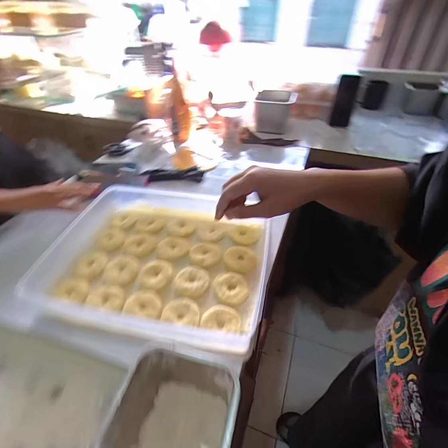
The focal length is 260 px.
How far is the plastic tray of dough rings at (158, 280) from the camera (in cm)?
47.8
